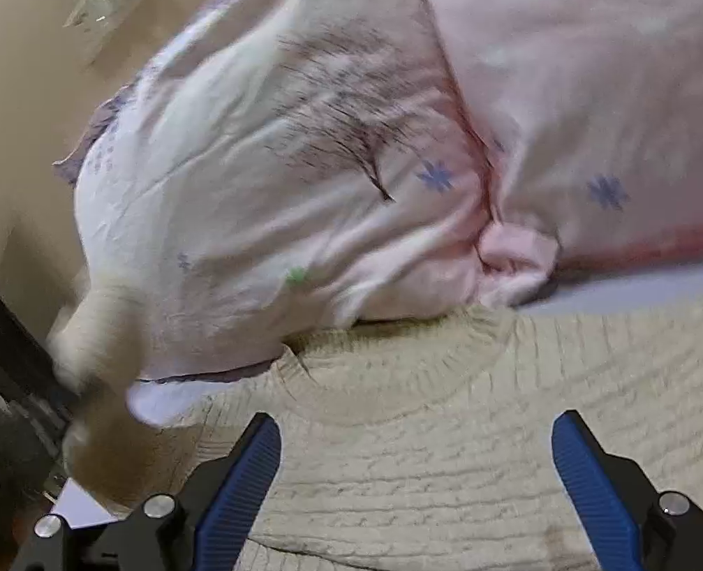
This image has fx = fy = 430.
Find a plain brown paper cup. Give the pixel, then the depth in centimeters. No plain brown paper cup visible
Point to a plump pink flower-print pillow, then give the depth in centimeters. column 560, row 64, 19.6 cm
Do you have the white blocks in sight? No
